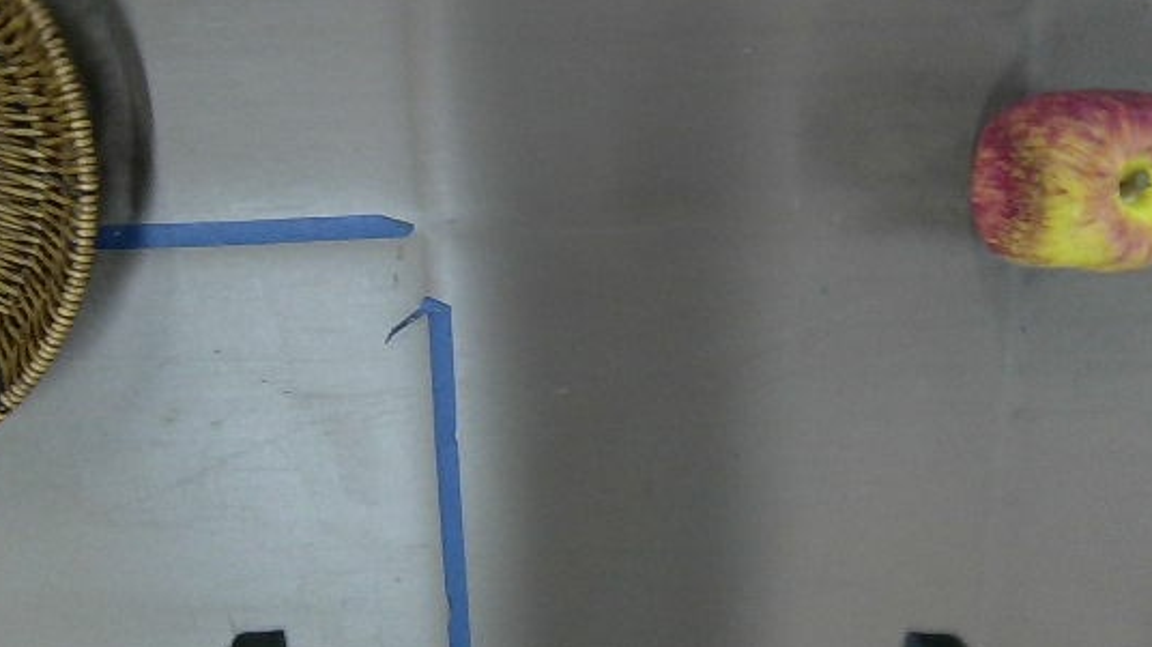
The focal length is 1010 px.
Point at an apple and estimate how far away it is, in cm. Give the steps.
Pixel: (1071, 166)
Edge pixels: (1072, 91), (1072, 267)
Span in the image = 267 - 91 = 176 px
Actual span ≈ 6.2 cm
Depth = focal length * actual span / span in the image = 1010 * 6.2 / 176 = 35.6 cm
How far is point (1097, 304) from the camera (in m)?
0.41
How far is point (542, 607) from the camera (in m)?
0.45
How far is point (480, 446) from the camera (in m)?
0.43
